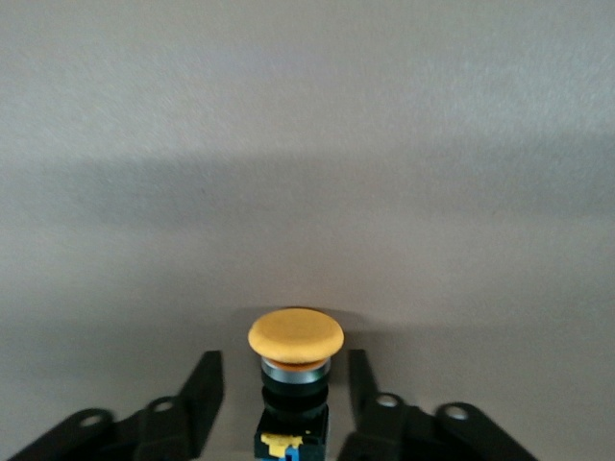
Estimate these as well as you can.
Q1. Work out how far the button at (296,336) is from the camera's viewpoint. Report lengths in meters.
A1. 0.140 meters.

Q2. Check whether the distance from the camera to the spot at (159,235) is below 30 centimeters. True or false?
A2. True.

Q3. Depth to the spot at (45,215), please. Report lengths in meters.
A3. 0.166 meters.

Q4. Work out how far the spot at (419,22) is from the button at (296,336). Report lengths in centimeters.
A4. 12.5 centimeters.

